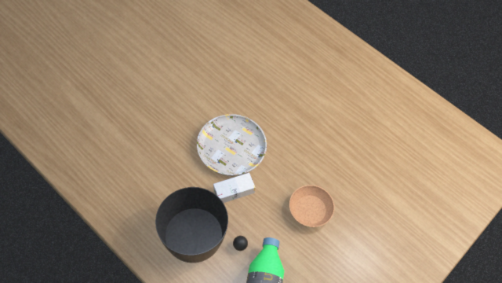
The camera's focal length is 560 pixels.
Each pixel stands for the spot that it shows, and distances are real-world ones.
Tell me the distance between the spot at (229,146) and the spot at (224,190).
11.1 cm
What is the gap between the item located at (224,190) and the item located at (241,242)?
7.8 cm
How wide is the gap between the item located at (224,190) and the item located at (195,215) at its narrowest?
1.9 cm
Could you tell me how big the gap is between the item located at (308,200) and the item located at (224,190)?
7.0 cm
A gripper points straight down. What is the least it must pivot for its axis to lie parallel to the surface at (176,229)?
90 deg
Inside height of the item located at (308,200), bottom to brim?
1.8 cm
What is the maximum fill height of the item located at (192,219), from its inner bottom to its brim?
7.3 cm
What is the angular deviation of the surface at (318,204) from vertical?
89 deg
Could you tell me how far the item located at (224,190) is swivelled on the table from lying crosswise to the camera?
20 deg
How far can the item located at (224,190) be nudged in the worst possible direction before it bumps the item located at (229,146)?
0.6 cm
